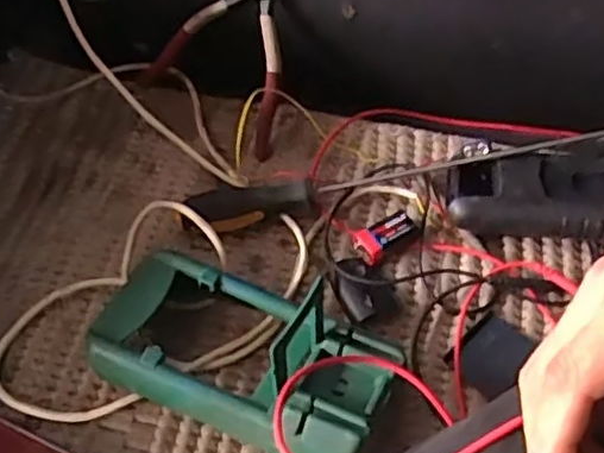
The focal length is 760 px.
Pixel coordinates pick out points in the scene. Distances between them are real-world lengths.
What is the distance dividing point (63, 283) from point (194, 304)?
0.107 m

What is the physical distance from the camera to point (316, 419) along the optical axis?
1.504 feet

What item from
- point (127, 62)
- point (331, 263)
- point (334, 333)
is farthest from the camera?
point (127, 62)

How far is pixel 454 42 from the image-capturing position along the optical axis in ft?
2.168

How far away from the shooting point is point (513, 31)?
646 mm

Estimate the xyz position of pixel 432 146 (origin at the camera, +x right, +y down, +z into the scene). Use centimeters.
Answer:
(11.8, -7.1, 67.1)

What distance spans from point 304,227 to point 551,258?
0.203 meters

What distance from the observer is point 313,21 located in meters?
0.670

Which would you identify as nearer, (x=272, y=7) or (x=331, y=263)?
(x=331, y=263)

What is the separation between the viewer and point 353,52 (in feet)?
2.236

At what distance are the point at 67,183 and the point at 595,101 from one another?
0.464 meters

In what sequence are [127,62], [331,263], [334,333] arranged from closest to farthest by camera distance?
[334,333]
[331,263]
[127,62]

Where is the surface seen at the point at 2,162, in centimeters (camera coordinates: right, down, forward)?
(-25.0, -5.4, 67.4)

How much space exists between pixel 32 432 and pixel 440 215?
1.123ft

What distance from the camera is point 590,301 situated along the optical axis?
0.283 meters

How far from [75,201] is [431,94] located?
1.064 ft

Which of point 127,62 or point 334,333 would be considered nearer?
point 334,333

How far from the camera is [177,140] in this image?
67.2 cm

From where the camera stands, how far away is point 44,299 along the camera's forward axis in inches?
23.21

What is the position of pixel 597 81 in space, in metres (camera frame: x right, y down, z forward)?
(0.261, -0.128, 0.646)

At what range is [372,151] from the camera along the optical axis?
672mm
